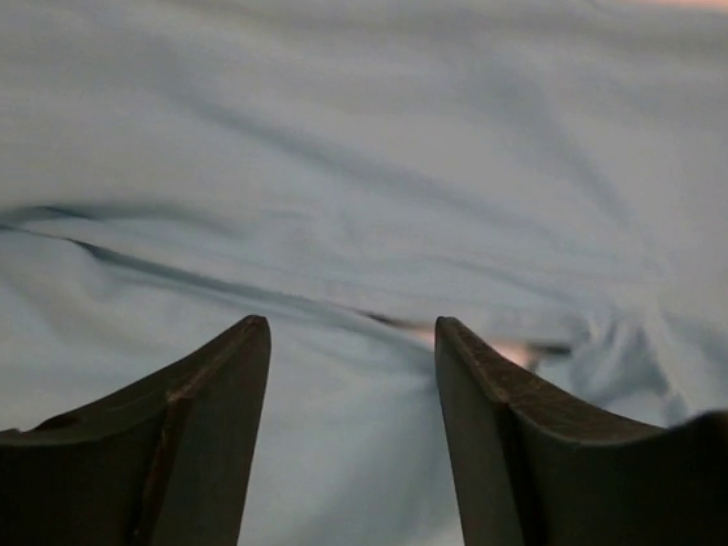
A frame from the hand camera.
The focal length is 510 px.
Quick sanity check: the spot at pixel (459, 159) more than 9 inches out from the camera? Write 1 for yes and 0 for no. 1
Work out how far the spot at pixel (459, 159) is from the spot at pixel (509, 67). ~3.0 inches.
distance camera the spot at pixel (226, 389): ~4.3 inches.
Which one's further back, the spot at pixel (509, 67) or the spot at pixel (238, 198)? The spot at pixel (509, 67).
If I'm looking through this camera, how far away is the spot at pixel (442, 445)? ~13.8 inches.
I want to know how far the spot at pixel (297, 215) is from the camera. ~12.4 inches.
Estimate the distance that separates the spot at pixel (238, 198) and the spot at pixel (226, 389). ~8.4 inches.
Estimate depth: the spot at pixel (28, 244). ~10.6 inches.
